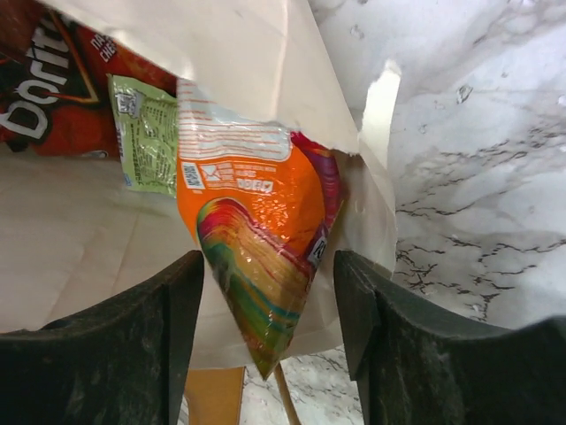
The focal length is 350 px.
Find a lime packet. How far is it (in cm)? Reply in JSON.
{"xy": [147, 133], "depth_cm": 26.9}
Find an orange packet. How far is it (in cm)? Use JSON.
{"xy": [257, 249], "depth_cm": 13.3}
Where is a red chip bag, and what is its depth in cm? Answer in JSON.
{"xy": [53, 97], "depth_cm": 24.8}
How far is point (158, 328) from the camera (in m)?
0.091
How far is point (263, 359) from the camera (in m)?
0.131
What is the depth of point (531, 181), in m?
0.151
